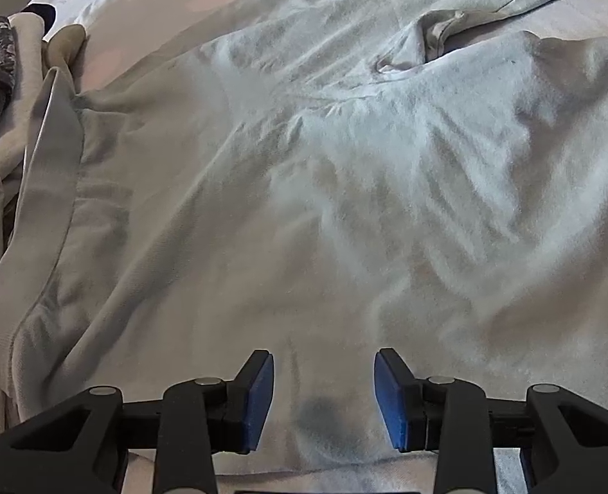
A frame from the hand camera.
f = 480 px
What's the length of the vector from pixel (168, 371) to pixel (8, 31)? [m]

About 0.43 m apart.

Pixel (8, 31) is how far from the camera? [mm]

406 mm, roughly.

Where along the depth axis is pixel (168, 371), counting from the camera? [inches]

Roughly 9 in from the viewpoint.

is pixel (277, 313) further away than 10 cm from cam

Yes

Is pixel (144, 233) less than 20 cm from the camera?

No

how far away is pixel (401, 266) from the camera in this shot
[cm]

Roughly 21 cm from the viewpoint.

